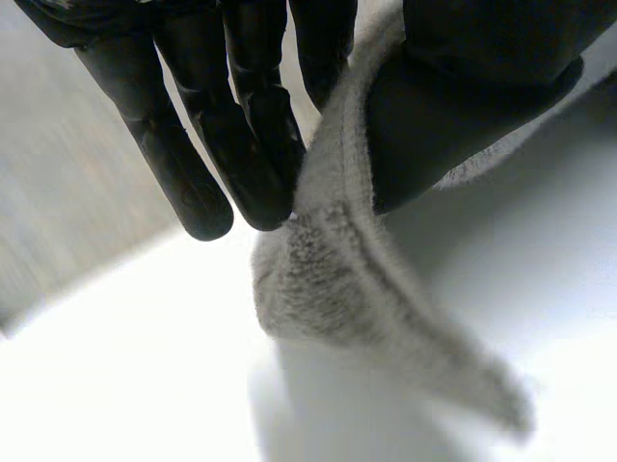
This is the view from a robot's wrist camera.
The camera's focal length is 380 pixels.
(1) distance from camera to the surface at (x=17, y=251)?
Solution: 572 millimetres
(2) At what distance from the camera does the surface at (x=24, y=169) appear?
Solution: 543 millimetres
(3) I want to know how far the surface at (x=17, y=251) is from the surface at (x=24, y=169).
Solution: 128 millimetres
